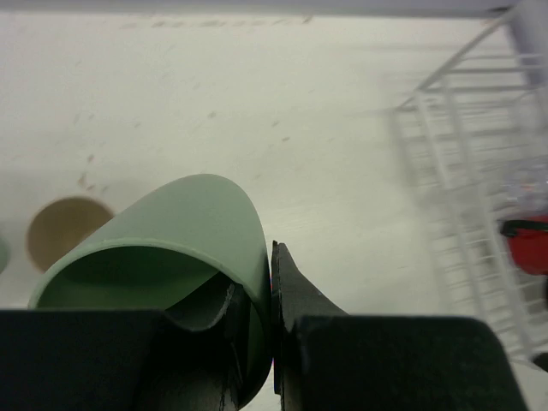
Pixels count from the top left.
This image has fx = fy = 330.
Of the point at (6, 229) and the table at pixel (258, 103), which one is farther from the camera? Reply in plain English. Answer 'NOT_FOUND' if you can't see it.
As for the table at pixel (258, 103) and the point at (6, 229), the farther away is the table at pixel (258, 103).
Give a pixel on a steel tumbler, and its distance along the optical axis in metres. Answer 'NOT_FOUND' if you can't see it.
NOT_FOUND
